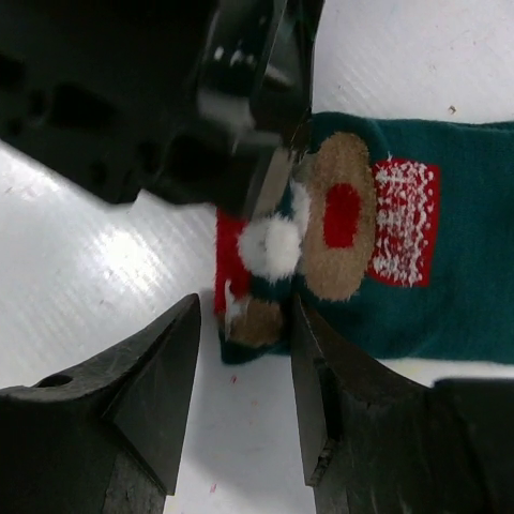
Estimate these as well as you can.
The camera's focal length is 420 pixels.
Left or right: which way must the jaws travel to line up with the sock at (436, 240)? Right, no doubt.
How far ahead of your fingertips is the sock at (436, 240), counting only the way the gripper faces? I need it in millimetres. About 13 mm, forward only.
